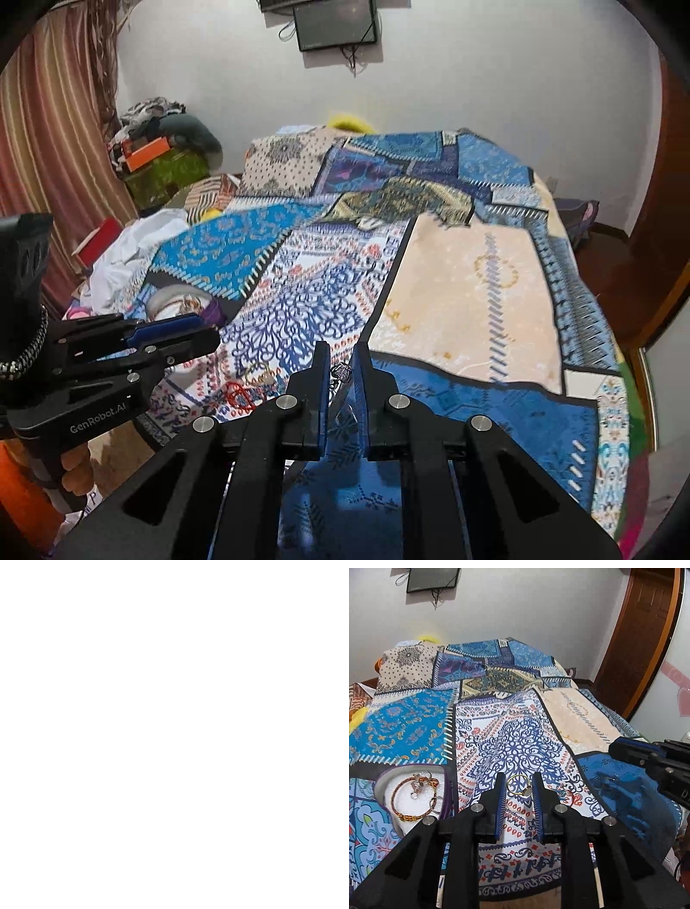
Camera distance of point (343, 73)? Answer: Maybe 1.061 m.
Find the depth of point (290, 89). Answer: About 1.176 m.
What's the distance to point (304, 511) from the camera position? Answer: Depth: 0.092 m.
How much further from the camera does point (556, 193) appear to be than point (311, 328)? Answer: Around 0.960 m, I think.
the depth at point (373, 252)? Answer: Roughly 0.254 m.
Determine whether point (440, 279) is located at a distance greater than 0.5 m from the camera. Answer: No.
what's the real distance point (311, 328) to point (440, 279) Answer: Just about 0.133 m.
